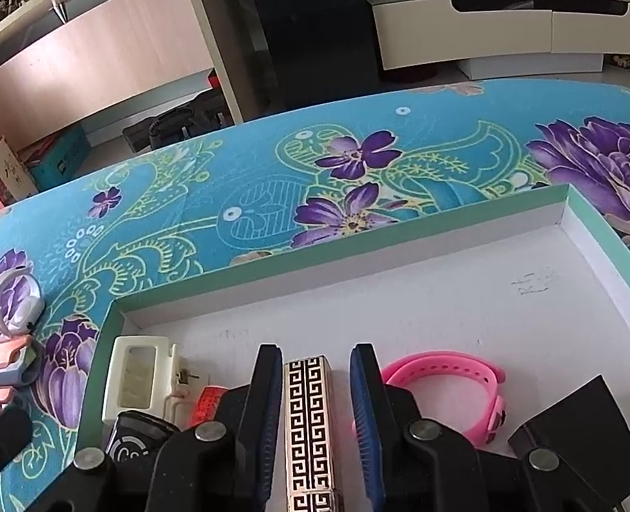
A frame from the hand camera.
### How far from the camera would you say the cream clip near (140, 379) is in cm? Digits only.
18.3

### The pink wristband near (443, 386) — depth in cm? Digits only.
17.0

### closest to cam between the black adapter near (585, 441) and the surface at (0, 337)?
black adapter near (585, 441)

### Which is farther away in this picture, the gold patterned bar near (311, 441) or the tray floor near (411, 302)?
tray floor

### Check whether the surface at (314, 314) lies at a greater depth than the surface at (530, 66).
no

